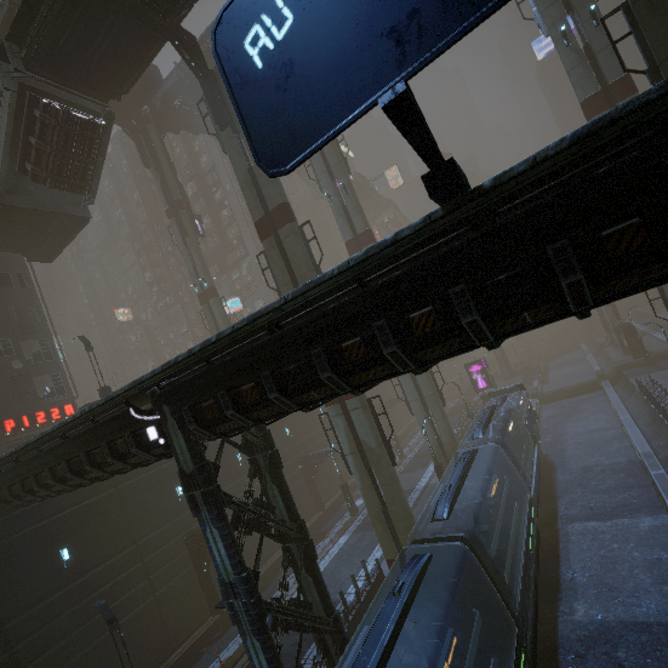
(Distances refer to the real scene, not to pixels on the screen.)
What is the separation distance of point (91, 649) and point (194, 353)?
1817 centimetres

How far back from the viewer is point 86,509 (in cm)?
1830

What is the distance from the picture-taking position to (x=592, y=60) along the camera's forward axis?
852 inches

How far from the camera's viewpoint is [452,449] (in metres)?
27.1

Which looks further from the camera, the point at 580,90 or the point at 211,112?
the point at 580,90

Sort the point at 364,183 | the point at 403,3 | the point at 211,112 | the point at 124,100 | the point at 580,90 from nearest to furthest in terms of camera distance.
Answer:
the point at 403,3 → the point at 211,112 → the point at 580,90 → the point at 124,100 → the point at 364,183

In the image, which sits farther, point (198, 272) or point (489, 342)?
point (198, 272)

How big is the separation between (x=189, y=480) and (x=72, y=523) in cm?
1274

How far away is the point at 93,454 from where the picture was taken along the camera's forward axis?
37.3 feet

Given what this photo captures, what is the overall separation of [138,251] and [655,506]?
75.5 m

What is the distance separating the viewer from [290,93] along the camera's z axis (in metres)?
4.26

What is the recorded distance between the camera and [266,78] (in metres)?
4.38

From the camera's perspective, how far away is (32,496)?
14072mm

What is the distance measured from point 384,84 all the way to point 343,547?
25.7 m

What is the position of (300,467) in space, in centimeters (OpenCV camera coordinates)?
(-293, 1137, 3217)

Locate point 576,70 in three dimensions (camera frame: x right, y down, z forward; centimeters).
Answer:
(1281, -1389, 2209)

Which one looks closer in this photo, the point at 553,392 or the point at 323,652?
the point at 323,652

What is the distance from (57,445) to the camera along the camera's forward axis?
11.9 m

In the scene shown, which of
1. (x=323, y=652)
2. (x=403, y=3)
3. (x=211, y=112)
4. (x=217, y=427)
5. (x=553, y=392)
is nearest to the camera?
(x=403, y=3)

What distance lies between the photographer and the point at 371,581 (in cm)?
1788

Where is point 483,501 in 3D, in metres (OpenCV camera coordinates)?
(5.50, 6.24, 14.33)

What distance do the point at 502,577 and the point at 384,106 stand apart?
15516 millimetres

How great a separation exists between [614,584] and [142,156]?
1798 inches
